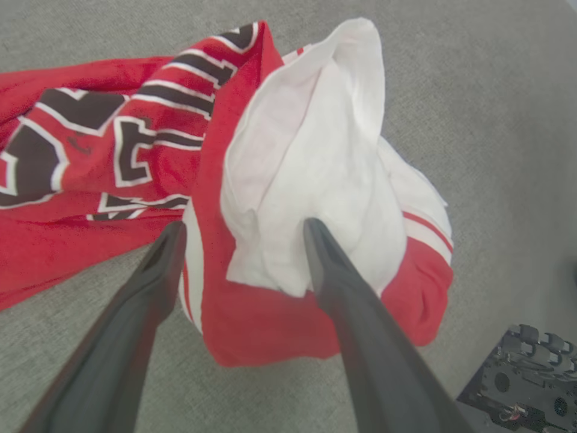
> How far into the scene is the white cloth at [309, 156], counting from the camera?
In this image, the depth of the white cloth at [309, 156] is roughly 112 mm.
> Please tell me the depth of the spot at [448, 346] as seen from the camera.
The estimated depth of the spot at [448, 346] from the camera is 191 mm.
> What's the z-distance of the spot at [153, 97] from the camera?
Seen from the camera, the spot at [153, 97] lies at a depth of 110 mm.
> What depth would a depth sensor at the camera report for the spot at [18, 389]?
Relative to the camera, the spot at [18, 389] sits at a depth of 116 mm.
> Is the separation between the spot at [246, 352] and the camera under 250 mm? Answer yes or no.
Yes
